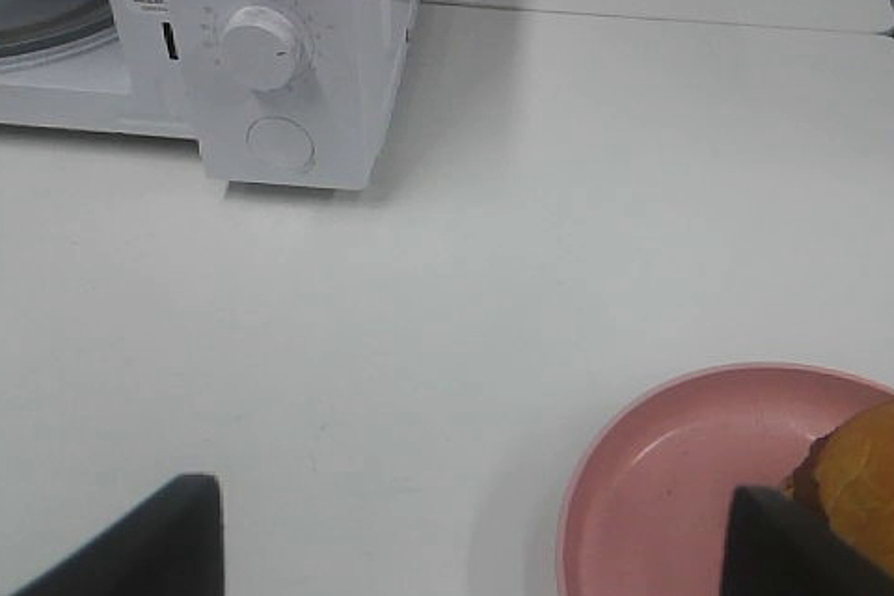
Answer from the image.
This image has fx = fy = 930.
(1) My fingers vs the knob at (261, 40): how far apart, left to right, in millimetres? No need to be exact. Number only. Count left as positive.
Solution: 97
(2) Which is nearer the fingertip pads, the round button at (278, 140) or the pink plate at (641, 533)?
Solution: pink plate
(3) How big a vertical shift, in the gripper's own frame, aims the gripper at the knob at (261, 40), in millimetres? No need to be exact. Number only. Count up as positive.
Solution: 31
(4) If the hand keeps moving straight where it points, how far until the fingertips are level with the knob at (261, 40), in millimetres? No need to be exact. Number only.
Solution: 357
